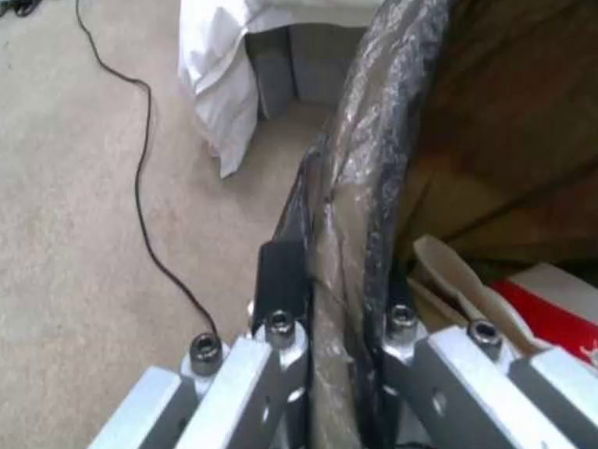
> With pixel (468,151) as zero, what's the depth of pixel (1,272)? Use m. No need to be exact. Answer in JSON.
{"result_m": 0.49}
> How far away does pixel (191,232) sit from the point where this was shot? Use m. No need to be exact. Answer in JSON.
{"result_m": 0.72}
> Please determine how far apart pixel (191,232) and pixel (101,185) are. Use m. No need to be exact. Answer in JSON.
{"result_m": 0.25}
> What distance separates pixel (177,101) from pixel (194,202)? Use m. No need to be exact. Answer in JSON.
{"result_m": 0.29}
> Tell me the distance between pixel (1,272) and pixel (222,144). Use m. No need to be exact. Answer in JSON.
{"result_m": 0.46}
> Please tell me the depth of pixel (194,202) as seen from the camera. Use m. No need to be exact. Answer in JSON.
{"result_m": 0.76}
